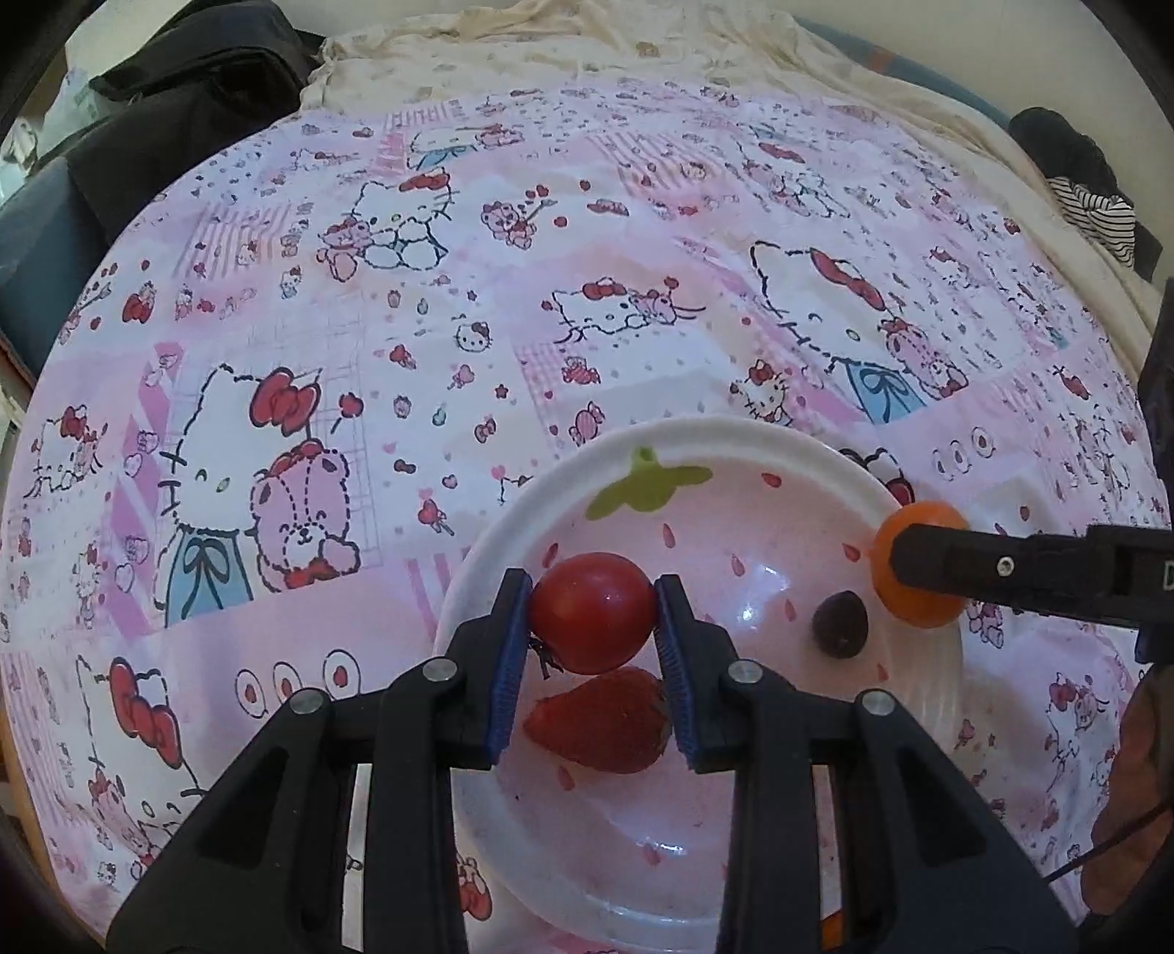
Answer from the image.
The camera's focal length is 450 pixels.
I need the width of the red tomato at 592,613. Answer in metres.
0.03 metres.
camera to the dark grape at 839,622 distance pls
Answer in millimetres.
145 millimetres.
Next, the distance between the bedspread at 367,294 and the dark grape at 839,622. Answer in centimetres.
27 centimetres.
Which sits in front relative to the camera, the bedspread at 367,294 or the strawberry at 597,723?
The strawberry.
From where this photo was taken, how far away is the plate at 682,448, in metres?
0.17 metres.
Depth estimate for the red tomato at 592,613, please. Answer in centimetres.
10 centimetres.
